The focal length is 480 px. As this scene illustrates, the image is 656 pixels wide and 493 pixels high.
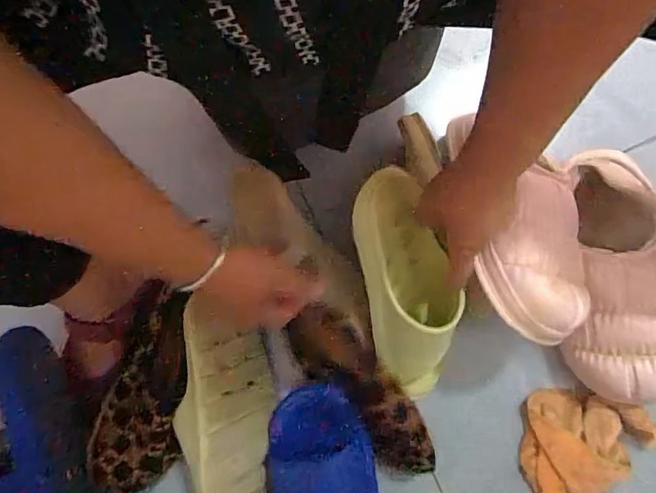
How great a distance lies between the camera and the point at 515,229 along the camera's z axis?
436mm

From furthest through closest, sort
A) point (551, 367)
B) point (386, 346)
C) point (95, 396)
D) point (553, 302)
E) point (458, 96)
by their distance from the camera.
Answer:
point (458, 96)
point (551, 367)
point (95, 396)
point (386, 346)
point (553, 302)

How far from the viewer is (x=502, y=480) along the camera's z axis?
0.575 meters

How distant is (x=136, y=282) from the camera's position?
51.1 cm

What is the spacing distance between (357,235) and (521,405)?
1.033 feet

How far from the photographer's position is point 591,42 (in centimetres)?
25.0

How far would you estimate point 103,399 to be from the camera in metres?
0.525

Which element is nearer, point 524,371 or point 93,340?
point 93,340

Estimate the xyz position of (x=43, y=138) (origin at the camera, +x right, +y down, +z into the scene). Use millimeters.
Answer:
(-157, -60, 266)

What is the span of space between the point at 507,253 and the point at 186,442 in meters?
0.359

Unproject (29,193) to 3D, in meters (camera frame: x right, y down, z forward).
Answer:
(-0.167, -0.030, 0.271)

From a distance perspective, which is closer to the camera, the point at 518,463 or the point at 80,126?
the point at 80,126

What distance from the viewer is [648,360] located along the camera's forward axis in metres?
0.491

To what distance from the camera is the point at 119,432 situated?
0.522 metres

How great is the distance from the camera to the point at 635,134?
1.913 feet

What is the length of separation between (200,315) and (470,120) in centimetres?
36.1

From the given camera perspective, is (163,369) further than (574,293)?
Yes

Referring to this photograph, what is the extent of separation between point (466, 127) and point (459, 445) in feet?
1.260

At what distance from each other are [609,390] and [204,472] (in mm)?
426

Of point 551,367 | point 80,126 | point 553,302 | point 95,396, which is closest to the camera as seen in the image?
point 80,126

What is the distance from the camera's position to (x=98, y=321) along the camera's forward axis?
1.678 feet

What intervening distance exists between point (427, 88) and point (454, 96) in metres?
0.040

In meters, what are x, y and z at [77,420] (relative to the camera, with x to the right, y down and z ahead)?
(-0.256, 0.176, 0.513)
